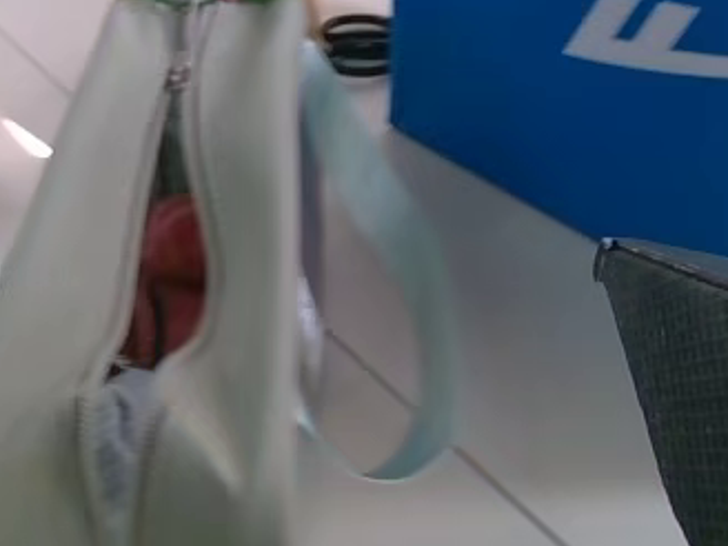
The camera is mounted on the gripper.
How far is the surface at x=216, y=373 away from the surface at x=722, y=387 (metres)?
around 0.141 metres
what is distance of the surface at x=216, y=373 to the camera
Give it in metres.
around 0.209 metres
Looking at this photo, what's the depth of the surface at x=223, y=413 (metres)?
around 0.202 metres
